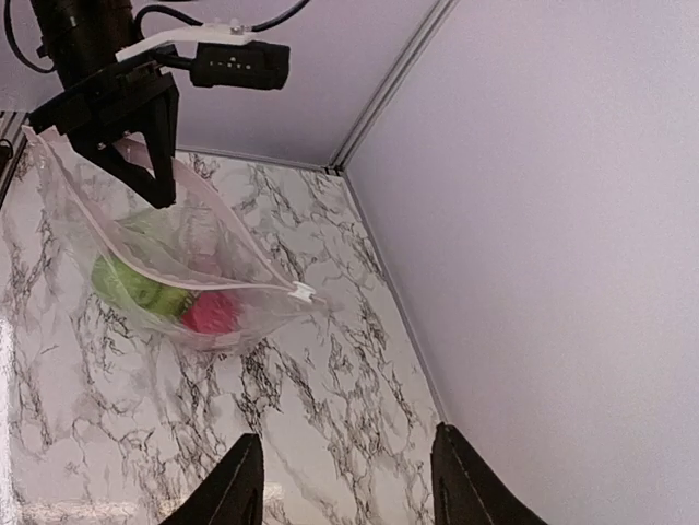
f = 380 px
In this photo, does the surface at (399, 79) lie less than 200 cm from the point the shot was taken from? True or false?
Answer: true
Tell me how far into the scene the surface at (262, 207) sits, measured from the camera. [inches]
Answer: Roughly 28 in.
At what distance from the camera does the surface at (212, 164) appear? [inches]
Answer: About 28 in.
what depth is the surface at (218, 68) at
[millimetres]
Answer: Looks like 177 mm.
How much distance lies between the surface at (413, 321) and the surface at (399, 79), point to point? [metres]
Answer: It's about 0.53 m.
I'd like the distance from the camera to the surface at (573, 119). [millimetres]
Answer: 451 mm from the camera.
